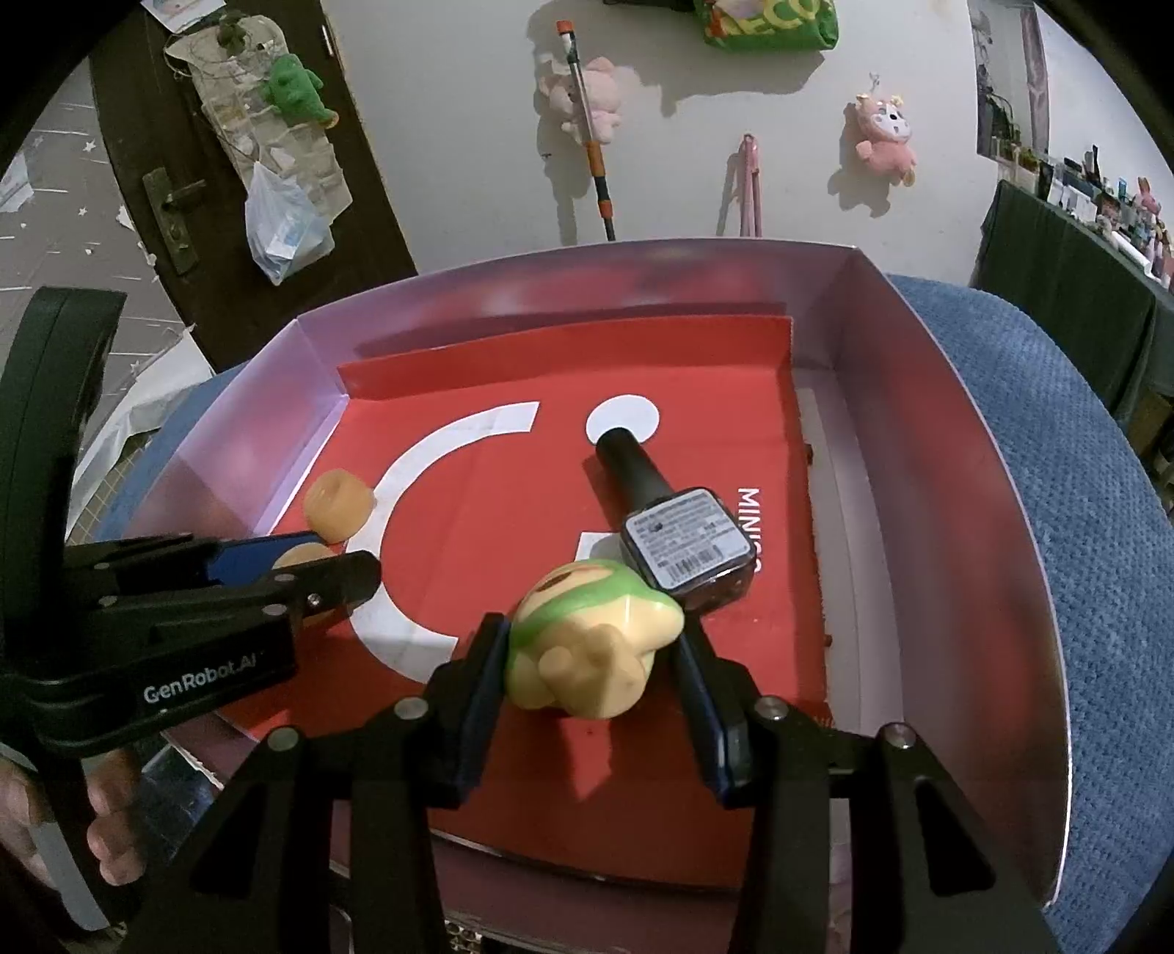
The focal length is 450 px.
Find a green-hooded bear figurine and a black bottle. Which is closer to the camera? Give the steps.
Green-hooded bear figurine: at (588, 646), depth ≈ 9.5 cm
Black bottle: at (676, 529), depth ≈ 13.0 cm
Compare the depths: 9.5 < 13.0
Closer to the camera: green-hooded bear figurine
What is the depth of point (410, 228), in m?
1.164
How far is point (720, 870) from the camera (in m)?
0.085
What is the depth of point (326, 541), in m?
0.185
